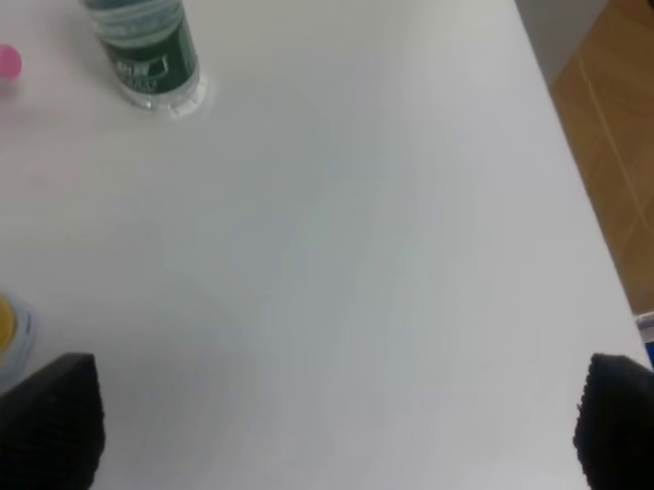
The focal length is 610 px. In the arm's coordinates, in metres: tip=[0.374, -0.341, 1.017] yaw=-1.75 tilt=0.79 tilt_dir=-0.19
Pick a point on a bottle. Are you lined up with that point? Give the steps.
Bottle: pixel (144, 35)
Spot straight below the gripper: (327, 474)
Error right in the picture ≈ -0.114 m
Error up in the picture ≈ 0.259 m
Picture right, in the arm's axes = (cos(yaw), sin(yaw)) = (cos(-1.75), sin(-1.75)) = (-0.178, -0.984)
Picture up, in the arm's axes = (-sin(yaw), cos(yaw)) = (0.984, -0.178)
Move = error right · picture right + error up · picture up = -0.114 · (-0.178, -0.984) + 0.259 · (0.984, -0.178) = (0.275, 0.066) m
Goal = tip + move = (0.374, -0.341) + (0.275, 0.066) = (0.649, -0.275) m
Distance to move = √(0.275² + 0.066²) = 0.283 m
Lined up (within 0.02 m)? 0.283 ≥ 0.02, so no
